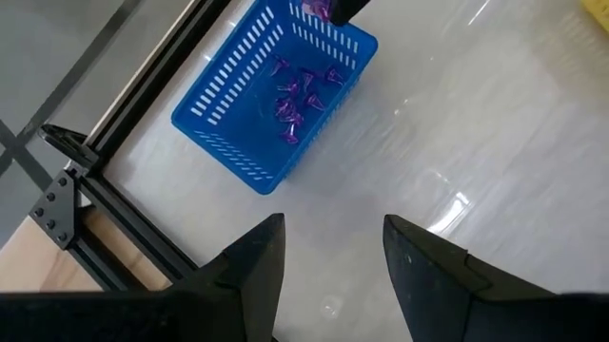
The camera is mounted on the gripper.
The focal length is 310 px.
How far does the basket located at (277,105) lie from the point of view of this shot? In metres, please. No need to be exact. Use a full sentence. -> The z-distance from the camera to the basket located at (277,105) is 0.30 m.
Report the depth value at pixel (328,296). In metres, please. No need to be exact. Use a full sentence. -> In this image, the depth of pixel (328,296) is roughly 0.28 m.
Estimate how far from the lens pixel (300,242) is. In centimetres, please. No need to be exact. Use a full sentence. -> In camera coordinates, pixel (300,242) has a depth of 29 cm.
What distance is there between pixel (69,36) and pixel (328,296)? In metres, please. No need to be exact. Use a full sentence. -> Measured in 3D, the distance from pixel (69,36) to pixel (328,296) is 1.80 m.
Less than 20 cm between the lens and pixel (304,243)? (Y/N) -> N
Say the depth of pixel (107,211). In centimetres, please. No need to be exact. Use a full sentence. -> Pixel (107,211) has a depth from the camera of 31 cm.
